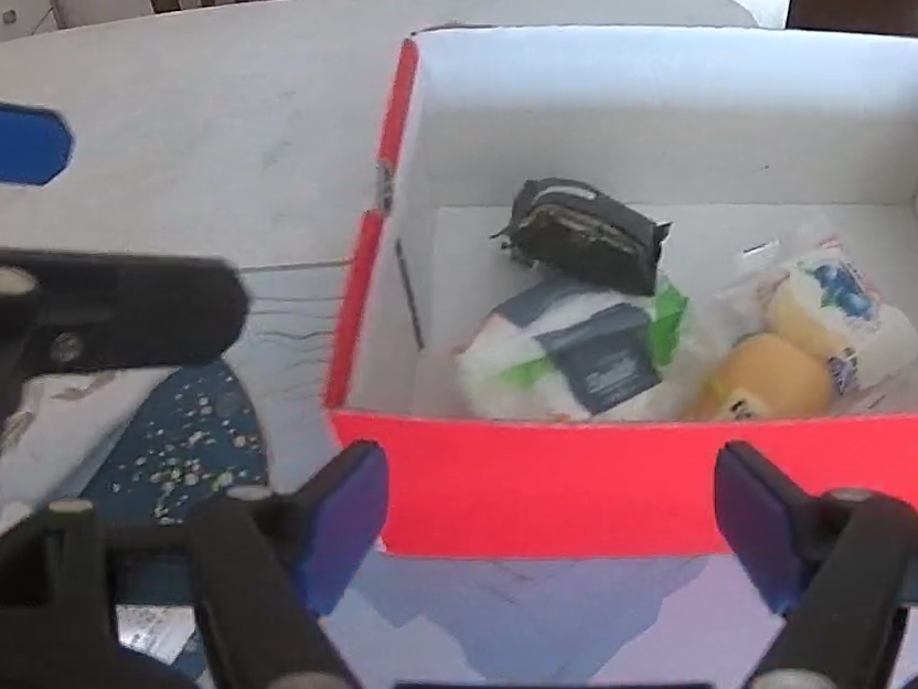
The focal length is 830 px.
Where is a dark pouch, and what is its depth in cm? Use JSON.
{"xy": [585, 244], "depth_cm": 33.8}
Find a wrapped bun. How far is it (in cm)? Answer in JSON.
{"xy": [839, 310], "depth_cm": 32.9}
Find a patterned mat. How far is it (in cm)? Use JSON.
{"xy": [188, 438], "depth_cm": 34.3}
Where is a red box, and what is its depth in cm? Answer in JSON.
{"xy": [684, 472], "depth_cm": 24.7}
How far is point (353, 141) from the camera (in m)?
0.48
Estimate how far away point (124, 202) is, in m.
0.45
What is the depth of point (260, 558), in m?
0.08
